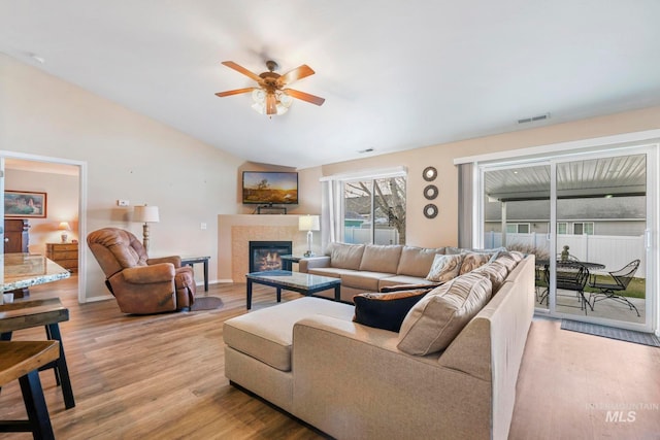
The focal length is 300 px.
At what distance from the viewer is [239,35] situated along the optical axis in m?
2.70

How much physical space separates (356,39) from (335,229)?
12.0 feet

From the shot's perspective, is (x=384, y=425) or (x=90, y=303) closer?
(x=384, y=425)

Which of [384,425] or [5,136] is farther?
[5,136]

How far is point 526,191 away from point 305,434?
13.0 ft

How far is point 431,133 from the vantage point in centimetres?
413

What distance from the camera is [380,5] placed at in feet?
7.19

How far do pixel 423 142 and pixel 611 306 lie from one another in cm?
308

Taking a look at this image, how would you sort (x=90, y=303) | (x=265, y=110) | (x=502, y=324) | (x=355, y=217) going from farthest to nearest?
(x=355, y=217) → (x=90, y=303) → (x=265, y=110) → (x=502, y=324)

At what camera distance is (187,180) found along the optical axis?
17.4ft

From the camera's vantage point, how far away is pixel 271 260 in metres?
5.79

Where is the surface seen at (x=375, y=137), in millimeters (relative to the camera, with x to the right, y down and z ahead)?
(684, -1229, 4457)

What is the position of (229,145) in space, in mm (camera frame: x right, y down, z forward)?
(-1838, -1357, 5469)

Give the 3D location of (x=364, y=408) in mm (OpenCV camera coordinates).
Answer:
(159, 870, 1379)

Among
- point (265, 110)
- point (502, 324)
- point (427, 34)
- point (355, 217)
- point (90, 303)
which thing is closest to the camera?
point (502, 324)

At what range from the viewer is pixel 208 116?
4.46m

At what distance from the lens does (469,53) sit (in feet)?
8.33

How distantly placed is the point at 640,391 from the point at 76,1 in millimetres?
5388

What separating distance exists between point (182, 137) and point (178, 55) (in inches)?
91.7

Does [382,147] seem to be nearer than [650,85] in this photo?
No

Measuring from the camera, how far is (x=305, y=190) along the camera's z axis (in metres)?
6.21

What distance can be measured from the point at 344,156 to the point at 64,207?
21.5 ft

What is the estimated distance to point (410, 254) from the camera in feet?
13.9
